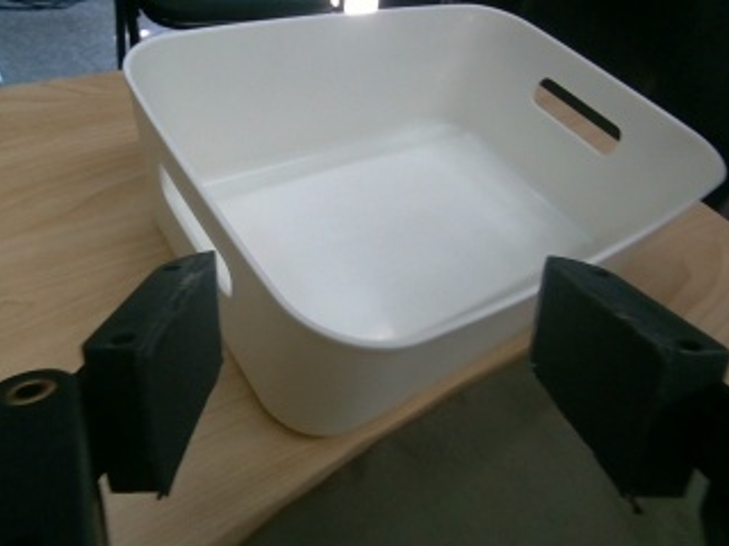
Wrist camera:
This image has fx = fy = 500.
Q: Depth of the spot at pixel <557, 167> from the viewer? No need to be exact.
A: 36 centimetres
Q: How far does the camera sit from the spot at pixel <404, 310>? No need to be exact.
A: 28 centimetres
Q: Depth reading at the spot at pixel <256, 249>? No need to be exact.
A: 29 centimetres
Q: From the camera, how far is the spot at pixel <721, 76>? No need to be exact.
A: 97 centimetres
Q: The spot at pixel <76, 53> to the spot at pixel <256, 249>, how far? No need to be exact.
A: 148 centimetres
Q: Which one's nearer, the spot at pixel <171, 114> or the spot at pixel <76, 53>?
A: the spot at pixel <171, 114>
